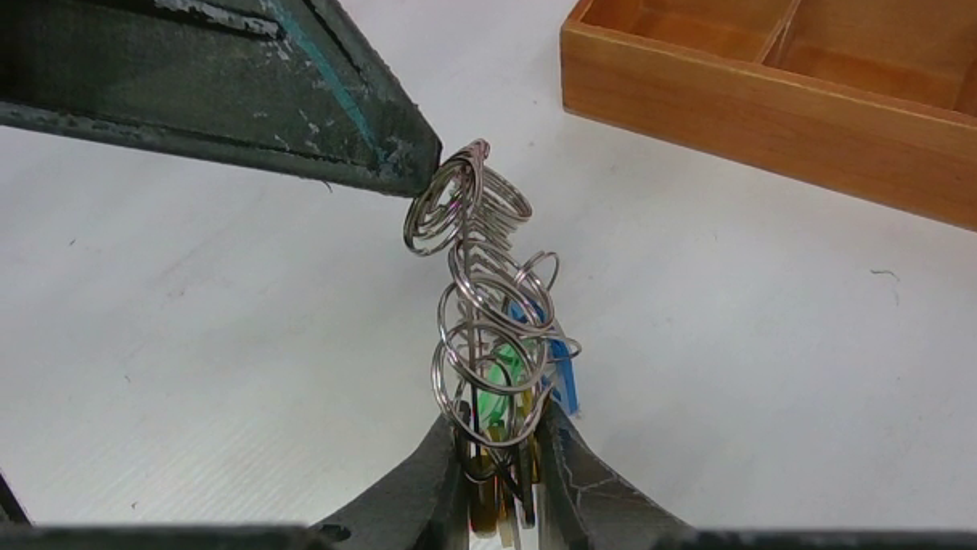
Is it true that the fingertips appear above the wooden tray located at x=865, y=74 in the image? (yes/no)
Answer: no
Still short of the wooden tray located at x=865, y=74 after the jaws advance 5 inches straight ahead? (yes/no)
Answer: yes
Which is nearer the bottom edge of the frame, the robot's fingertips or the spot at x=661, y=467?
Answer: the spot at x=661, y=467
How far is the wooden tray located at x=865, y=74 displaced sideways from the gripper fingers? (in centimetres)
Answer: 17.5 centimetres to the right
